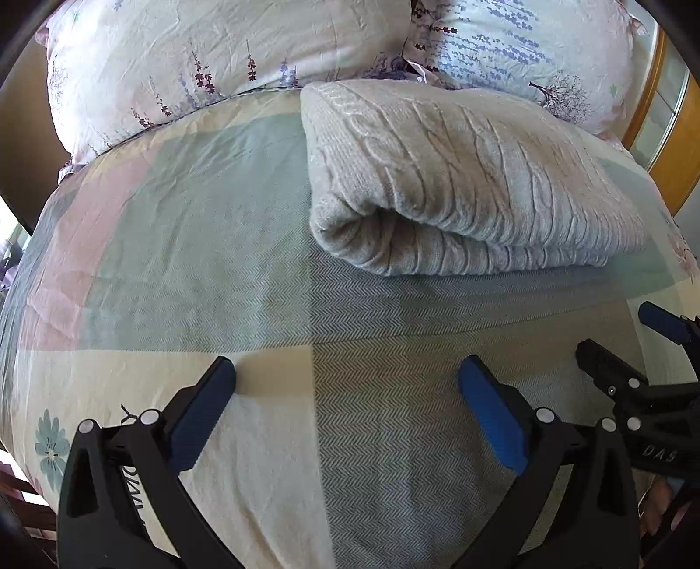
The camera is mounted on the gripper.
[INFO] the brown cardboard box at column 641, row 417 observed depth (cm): Not in the image.
[INFO] measured depth of the surface at column 390, row 170 (cm): 6.6
[INFO] measured distance the bed cover at column 197, row 245 to the surface at column 400, row 276 (cm): 9.6
